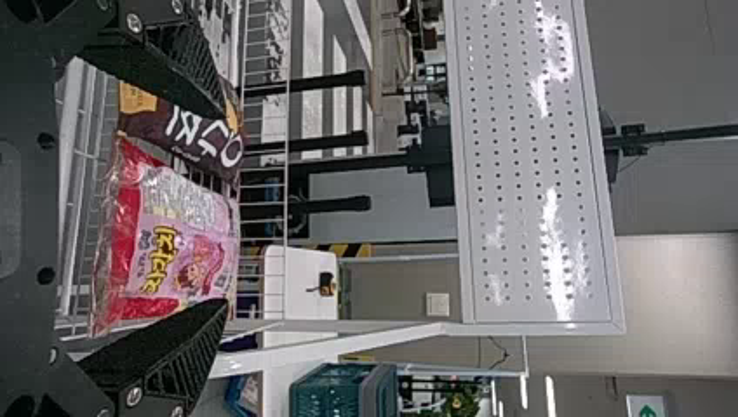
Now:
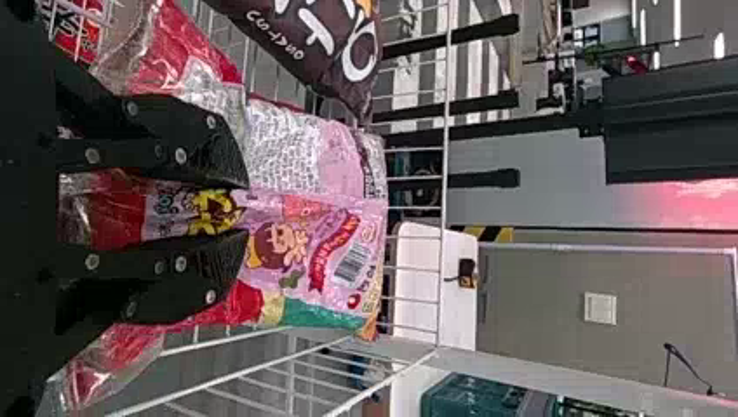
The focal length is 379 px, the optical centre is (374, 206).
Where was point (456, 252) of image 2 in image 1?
[318, 267]
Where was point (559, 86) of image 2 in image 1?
[415, 115]
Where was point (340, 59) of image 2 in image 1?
[220, 157]
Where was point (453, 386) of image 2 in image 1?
[318, 376]
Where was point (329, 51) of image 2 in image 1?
[214, 155]
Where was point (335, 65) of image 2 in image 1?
[217, 160]
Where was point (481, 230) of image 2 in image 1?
[344, 247]
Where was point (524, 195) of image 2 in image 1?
[378, 216]
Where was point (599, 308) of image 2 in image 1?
[437, 304]
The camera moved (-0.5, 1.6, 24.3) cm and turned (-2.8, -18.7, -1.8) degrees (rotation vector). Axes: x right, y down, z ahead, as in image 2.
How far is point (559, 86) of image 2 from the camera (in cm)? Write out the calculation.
Same point in image 1: (415, 115)
Lens distortion: small
Corrected for the turn = (415, 115) rotated by (2.8, 18.7, 1.8) degrees = (555, 89)
Shift in x = 555 − 559 = -4 px, too small to triangulate
Estimated depth ≈ 819.5 cm
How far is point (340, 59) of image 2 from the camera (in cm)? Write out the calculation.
Same point in image 1: (220, 157)
Lens distortion: small
Corrected for the turn = (220, 157) rotated by (2.8, 18.7, 1.8) degrees = (353, 139)
Shift in y = 139 − 59 = 80 px
Pixels from centre = 139 − 206 = -67 px
Depth = (focal length × move down − pixels from centre × move ahead) / shift = (379 × 1.6 − (-67) × 24.3) / 80 = (606.4 − (-1628.1)) / 80 = 2234.5 / 80 = 27.9 cm
